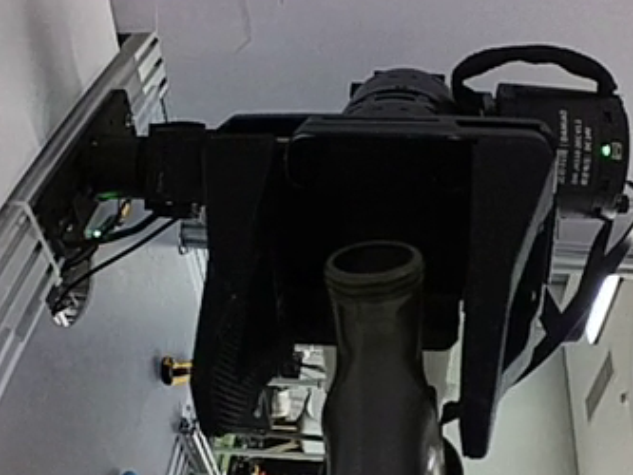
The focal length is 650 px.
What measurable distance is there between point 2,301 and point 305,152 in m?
0.418

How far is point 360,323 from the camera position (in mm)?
114

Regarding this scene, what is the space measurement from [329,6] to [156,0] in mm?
198

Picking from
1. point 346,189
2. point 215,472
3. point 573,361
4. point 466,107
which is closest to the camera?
point 346,189

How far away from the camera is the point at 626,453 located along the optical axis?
405.2 cm

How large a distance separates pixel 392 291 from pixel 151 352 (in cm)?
75.2

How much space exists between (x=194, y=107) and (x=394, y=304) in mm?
718

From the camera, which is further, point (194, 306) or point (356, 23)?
point (194, 306)

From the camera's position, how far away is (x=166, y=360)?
33.46 inches

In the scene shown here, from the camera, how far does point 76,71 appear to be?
61.3 centimetres

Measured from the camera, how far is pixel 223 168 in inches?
6.17

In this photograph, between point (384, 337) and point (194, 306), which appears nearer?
point (384, 337)

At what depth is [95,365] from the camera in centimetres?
66.4

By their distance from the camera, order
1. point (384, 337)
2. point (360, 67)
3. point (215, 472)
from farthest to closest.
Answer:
point (215, 472), point (360, 67), point (384, 337)

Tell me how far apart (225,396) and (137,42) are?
2.187ft

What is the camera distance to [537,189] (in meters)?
0.142

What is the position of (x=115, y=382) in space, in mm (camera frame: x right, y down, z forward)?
(-234, 164, 711)

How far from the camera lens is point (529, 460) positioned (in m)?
5.187

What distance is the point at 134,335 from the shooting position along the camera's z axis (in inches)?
30.12

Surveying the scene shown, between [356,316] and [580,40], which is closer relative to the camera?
[356,316]

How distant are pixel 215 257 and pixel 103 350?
598mm

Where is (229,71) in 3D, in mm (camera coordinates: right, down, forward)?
(-105, -196, 747)

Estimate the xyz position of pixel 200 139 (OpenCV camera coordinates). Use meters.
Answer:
(-0.104, -0.087, 0.567)
